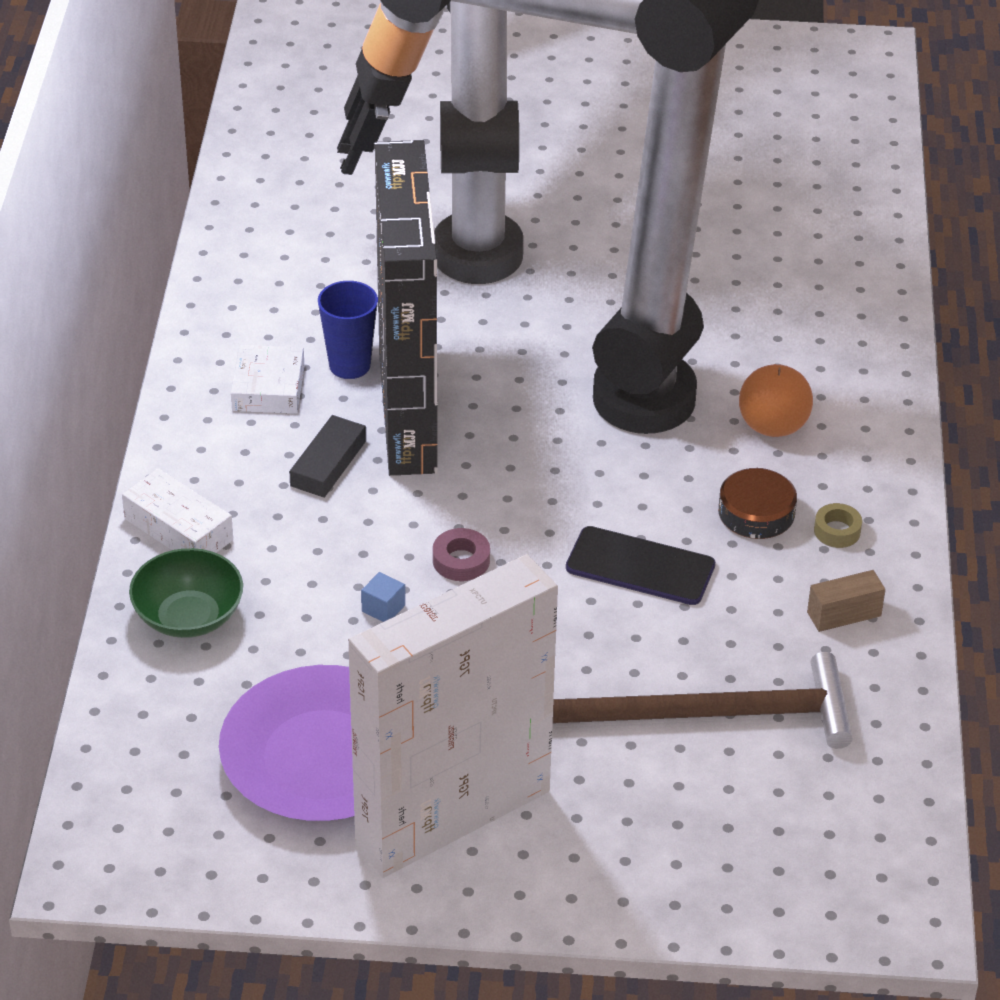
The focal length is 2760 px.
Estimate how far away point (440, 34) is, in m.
3.715
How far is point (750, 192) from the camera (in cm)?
347.5
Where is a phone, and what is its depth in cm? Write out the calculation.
Position in the image: (641, 565)
Endpoints: (573, 548), (708, 582)
Span in the image = sqrt((708 - 573)^2 + (582 - 548)^2) = 139 px
Physical span ≈ 15.3 cm
Distance = focal length * physical span / span in the image = 2760 * 15.3 / 139 = 303.8 cm
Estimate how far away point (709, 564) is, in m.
2.987
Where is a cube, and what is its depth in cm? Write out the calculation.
Position in the image: (383, 597)
Endpoints: (373, 616), (393, 578)
Span in the image = sqrt((393 - 373)^2 + (616 - 578)^2) = 43 px
Physical span ≈ 4.5 cm
Distance = focal length * physical span / span in the image = 2760 * 4.5 / 43 = 288.8 cm
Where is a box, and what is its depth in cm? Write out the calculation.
Position in the image: (407, 306)
Endpoints: (404, 141), (411, 474)
Span in the image = sqrt((411 - 404)^2 + (474 - 141)^2) = 333 px
Physical span ≈ 37.0 cm
Distance = focal length * physical span / span in the image = 2760 * 37.0 / 333 = 306.7 cm
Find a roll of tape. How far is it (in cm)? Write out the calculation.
Position in the image: (838, 535)
Endpoints: (814, 525), (861, 525)
Span in the image = 861 - 814 = 47 px
Physical span ≈ 5.1 cm
Distance = focal length * physical span / span in the image = 2760 * 5.1 / 47 = 299.5 cm
